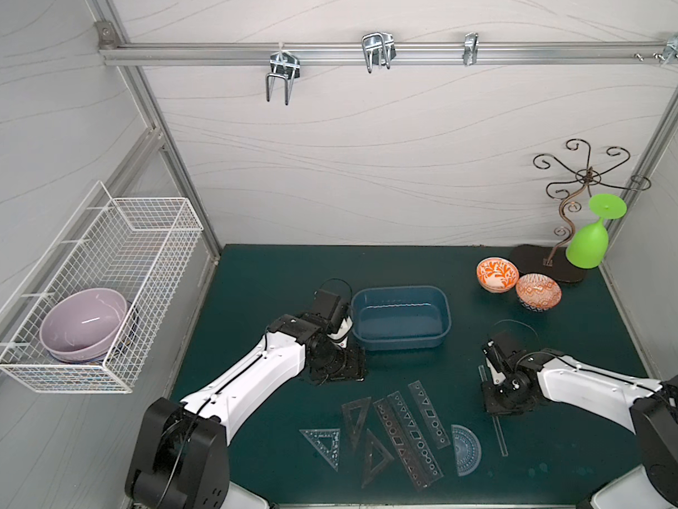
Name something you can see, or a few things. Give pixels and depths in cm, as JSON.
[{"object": "stencil ruler right narrow", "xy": [436, 430], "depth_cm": 88.5}, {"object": "clear protractor", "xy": [467, 451], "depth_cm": 85.9}, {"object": "orange patterned bowl", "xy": [498, 275], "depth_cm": 114.9}, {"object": "metal hook small", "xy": [470, 57], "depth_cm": 79.2}, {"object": "metal hook", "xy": [379, 45], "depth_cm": 77.6}, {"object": "green plastic goblet", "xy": [585, 248], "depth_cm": 91.9}]
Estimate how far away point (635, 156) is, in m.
1.04
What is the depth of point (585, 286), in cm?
115.5
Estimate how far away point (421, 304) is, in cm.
109.6
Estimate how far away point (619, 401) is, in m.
0.52
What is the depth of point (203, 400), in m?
0.47
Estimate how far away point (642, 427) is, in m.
0.47
